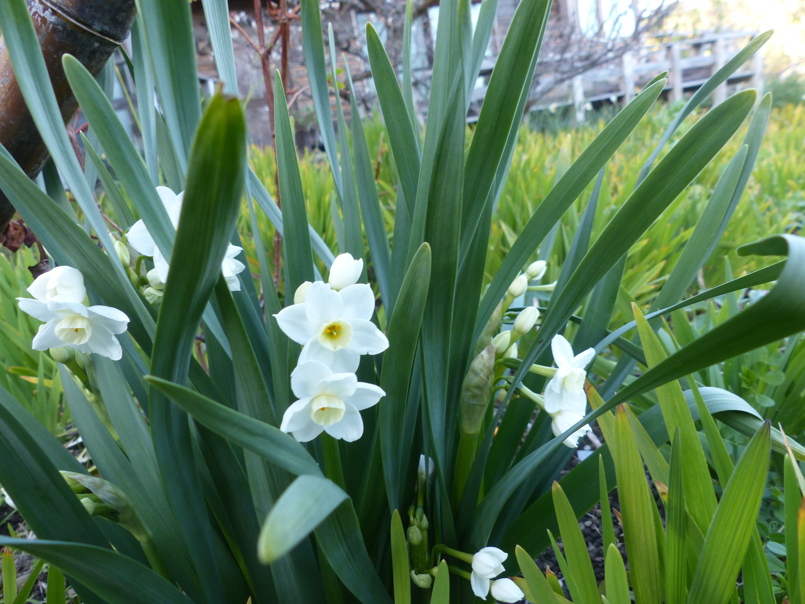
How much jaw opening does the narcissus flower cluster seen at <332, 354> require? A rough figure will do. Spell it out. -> four centimetres
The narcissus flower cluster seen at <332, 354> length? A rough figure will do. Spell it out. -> six centimetres
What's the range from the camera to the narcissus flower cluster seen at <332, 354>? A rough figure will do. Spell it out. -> twenty-one centimetres
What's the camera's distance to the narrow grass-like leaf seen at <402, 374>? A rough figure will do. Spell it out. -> twenty-two centimetres
